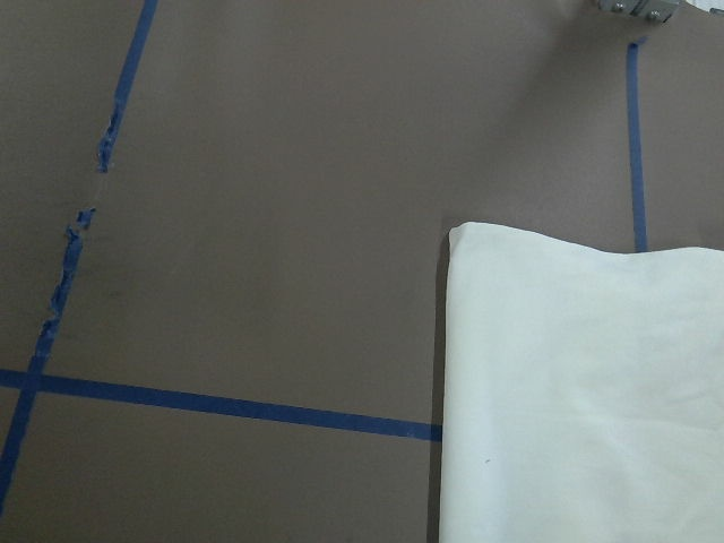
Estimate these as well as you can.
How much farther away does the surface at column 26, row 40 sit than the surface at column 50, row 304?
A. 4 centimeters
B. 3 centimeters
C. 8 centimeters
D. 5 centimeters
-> D
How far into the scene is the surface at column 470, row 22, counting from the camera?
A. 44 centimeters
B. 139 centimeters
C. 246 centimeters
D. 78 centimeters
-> A
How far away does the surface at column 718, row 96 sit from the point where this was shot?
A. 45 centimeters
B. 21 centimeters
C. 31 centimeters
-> A
